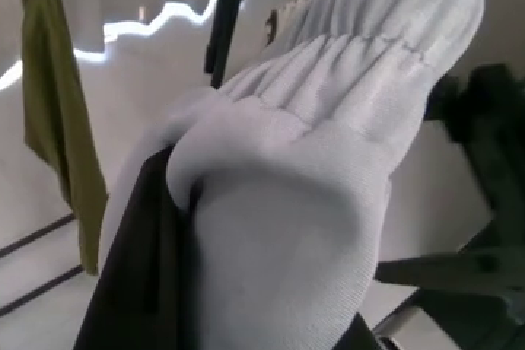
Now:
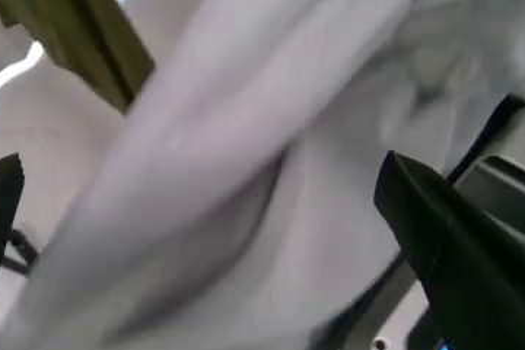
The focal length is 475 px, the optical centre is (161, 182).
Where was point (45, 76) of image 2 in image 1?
[10, 104]
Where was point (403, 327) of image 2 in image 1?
out of view
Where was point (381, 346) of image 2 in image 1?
out of view
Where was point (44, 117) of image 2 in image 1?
out of view
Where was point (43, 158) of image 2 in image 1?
out of view
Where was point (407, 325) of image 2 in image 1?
out of view
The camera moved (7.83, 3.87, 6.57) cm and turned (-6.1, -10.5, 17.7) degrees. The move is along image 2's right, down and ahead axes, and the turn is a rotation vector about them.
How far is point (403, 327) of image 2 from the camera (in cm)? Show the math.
In image 1: out of view, so can't triangulate
Depth by eye ≈ 32.5 cm
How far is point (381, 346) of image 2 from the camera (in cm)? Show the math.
In image 1: out of view, so can't triangulate
Depth by eye ≈ 32.5 cm
